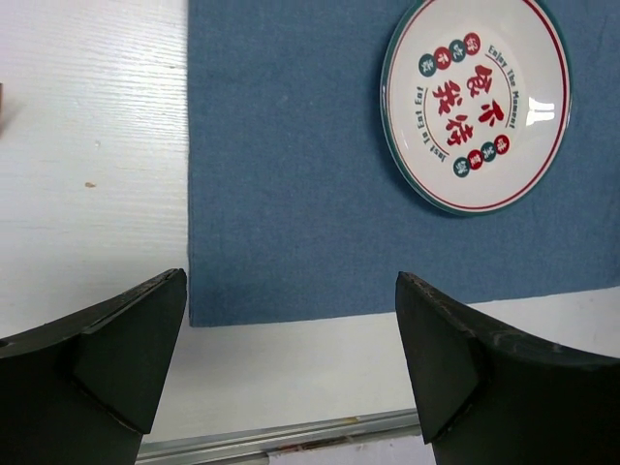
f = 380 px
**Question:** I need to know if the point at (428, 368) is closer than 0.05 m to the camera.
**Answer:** no

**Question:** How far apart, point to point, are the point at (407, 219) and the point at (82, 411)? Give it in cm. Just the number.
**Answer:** 30.2

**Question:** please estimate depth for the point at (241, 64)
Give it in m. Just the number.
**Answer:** 0.279

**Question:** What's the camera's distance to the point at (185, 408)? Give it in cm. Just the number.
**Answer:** 31.3

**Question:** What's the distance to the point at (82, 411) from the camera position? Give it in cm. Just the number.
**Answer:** 8.2

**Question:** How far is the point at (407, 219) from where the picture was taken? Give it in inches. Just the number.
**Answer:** 13.5

